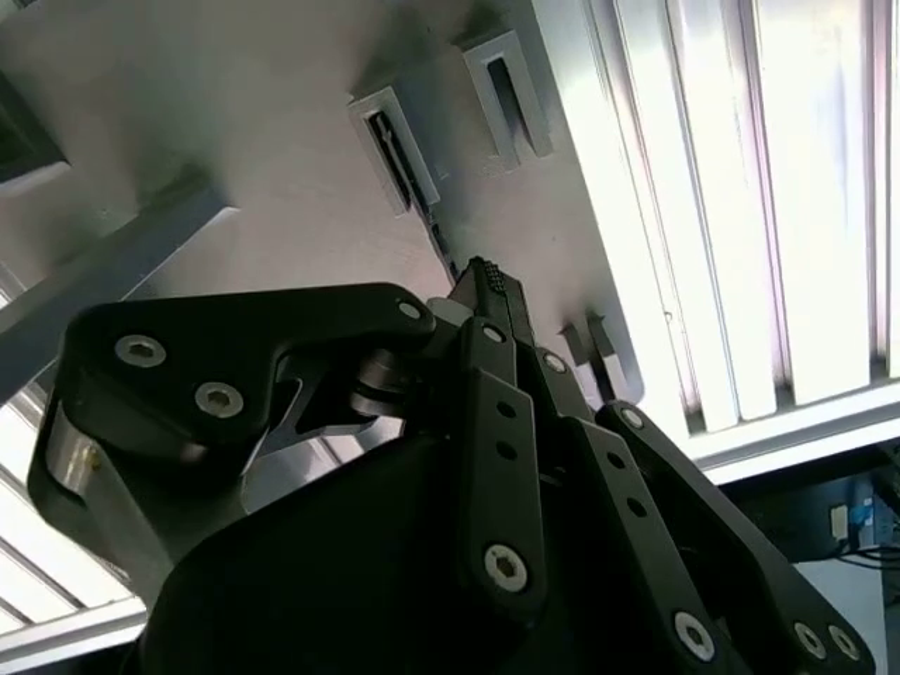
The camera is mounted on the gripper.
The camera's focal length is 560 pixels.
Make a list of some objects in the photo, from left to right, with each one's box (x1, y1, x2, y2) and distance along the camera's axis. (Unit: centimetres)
gray metal bar: [0, 188, 232, 405]; 10.7 cm
gray metal bar: [0, 599, 146, 674]; 33.5 cm
gray metal bar: [0, 550, 77, 622]; 31.8 cm
gray metal bar: [0, 536, 87, 609]; 30.6 cm
gray metal bar: [10, 382, 46, 429]; 24.5 cm
gray metal bar: [464, 31, 553, 170]; 14.7 cm
gray metal bar: [695, 385, 900, 484]; 25.1 cm

